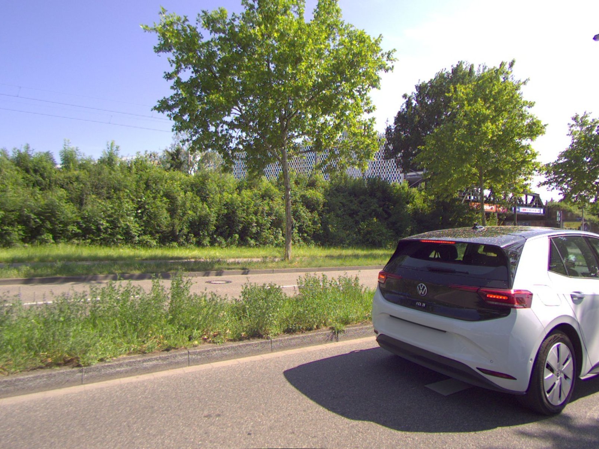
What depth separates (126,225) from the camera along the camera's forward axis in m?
22.1

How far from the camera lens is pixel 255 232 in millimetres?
26633

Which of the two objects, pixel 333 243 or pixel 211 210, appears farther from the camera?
pixel 333 243

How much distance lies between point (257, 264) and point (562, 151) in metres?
33.5

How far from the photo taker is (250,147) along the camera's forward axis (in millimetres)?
16604

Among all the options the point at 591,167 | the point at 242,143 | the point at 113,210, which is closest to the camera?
the point at 242,143

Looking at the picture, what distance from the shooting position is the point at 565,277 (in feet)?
11.2

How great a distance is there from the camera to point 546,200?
6646cm

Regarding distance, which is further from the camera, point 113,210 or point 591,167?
point 591,167

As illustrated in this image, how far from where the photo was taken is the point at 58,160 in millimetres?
26568

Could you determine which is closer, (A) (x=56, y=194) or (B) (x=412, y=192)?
(A) (x=56, y=194)

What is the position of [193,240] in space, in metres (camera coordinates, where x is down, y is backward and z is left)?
(1.04, -24.24, 7.05)

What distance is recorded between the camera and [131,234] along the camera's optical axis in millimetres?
22690

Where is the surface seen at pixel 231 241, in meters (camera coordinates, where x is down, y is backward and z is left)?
(1.15, -25.18, 4.67)

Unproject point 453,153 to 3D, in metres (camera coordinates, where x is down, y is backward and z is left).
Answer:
(-3.82, -21.03, -8.63)

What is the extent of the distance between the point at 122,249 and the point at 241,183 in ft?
36.9

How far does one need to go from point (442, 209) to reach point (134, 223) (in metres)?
28.0

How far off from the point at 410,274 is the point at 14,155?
29329mm

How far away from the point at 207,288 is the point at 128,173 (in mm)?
21750

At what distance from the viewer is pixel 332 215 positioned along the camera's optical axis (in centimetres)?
3363

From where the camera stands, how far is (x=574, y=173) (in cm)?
3347

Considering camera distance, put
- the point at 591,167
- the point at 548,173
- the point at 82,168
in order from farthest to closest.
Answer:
the point at 548,173, the point at 591,167, the point at 82,168

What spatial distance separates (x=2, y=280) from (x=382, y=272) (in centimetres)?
1023
